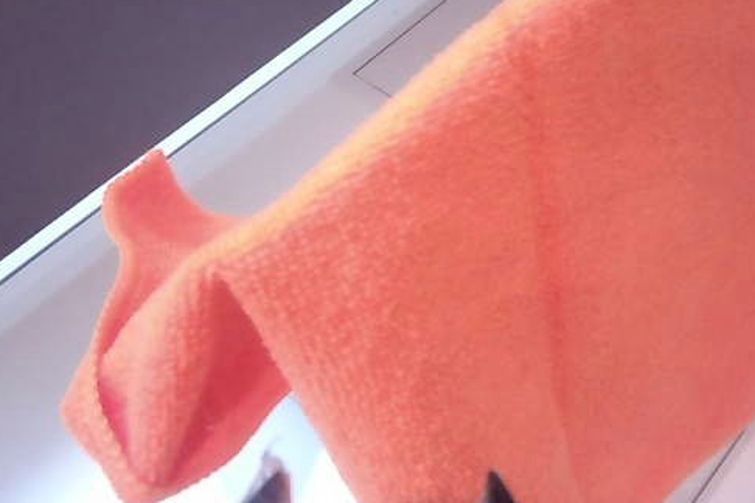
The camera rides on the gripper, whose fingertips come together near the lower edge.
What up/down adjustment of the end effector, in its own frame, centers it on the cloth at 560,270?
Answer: Move the gripper 2.2 centimeters down.
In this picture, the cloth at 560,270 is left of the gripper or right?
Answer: Right, as far as I can tell.
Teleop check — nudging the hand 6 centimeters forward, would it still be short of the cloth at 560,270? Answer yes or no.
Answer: Yes
